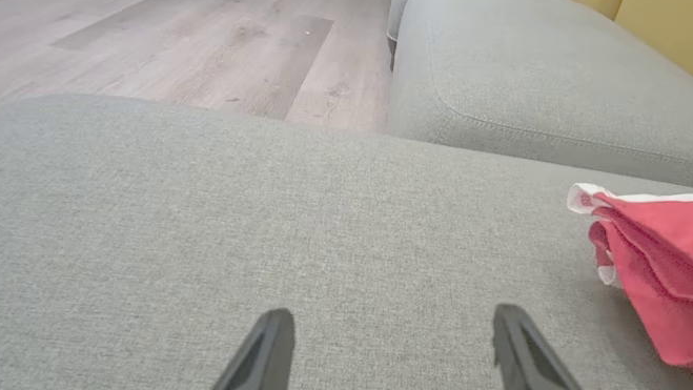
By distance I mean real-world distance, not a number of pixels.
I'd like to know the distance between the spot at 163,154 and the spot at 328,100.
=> 123.9 centimetres.
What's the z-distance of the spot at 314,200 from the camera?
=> 32.9 centimetres.
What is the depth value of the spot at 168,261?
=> 26.4 centimetres.
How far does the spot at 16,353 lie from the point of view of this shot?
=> 20.8 centimetres.
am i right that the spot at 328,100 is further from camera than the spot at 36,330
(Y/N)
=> Y.
